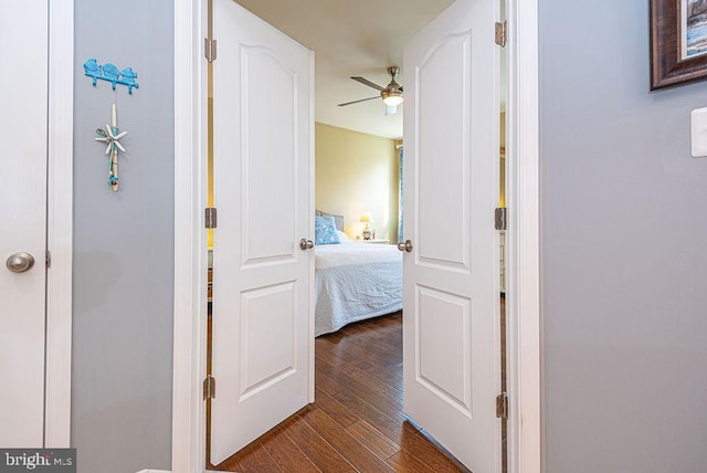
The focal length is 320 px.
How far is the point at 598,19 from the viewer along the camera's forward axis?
1.02 metres

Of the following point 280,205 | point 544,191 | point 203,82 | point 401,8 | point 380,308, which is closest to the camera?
point 544,191

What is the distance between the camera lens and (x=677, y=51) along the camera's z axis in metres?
0.87

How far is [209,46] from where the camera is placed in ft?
4.57

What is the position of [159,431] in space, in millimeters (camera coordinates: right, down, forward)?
(-746, 751, 1250)

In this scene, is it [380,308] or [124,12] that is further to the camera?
[380,308]

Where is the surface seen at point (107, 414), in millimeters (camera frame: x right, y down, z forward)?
(-869, 631, 1148)

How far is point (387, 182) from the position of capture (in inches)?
268

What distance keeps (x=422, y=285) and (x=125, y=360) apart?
4.21 ft

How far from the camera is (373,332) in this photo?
10.5 ft

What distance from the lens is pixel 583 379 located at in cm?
105

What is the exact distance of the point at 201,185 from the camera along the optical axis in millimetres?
1320

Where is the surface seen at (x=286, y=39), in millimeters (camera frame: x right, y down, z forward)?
(-362, -1068, 1758)

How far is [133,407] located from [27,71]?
117 cm

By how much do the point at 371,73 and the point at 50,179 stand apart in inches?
128

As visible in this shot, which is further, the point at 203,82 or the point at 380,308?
the point at 380,308

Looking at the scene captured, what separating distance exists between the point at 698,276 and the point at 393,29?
268 centimetres

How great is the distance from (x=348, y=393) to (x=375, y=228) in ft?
15.3

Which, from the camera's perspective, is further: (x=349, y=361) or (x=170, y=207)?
(x=349, y=361)

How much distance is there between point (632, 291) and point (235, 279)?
57.8 inches

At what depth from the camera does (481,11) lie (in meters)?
1.31

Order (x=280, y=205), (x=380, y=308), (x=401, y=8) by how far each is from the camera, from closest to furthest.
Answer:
(x=280, y=205) → (x=401, y=8) → (x=380, y=308)

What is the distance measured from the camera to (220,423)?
1430 mm
